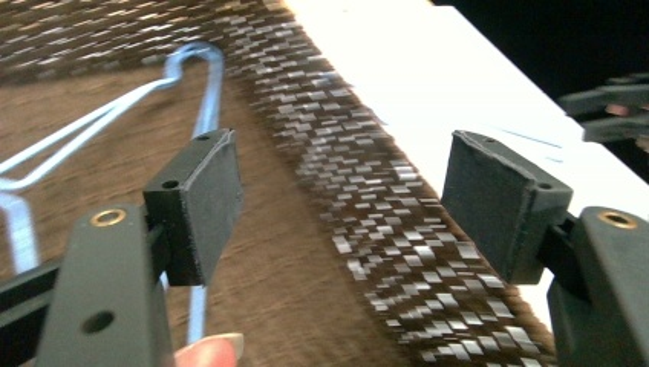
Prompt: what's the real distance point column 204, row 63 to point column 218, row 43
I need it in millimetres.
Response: 25 millimetres

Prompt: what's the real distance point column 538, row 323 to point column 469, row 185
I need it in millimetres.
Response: 98 millimetres

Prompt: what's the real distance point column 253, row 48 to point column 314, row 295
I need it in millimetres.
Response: 211 millimetres

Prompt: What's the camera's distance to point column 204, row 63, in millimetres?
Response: 333 millimetres

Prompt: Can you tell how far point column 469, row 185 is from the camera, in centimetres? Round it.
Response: 10 centimetres

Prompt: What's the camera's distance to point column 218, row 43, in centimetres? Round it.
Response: 33 centimetres

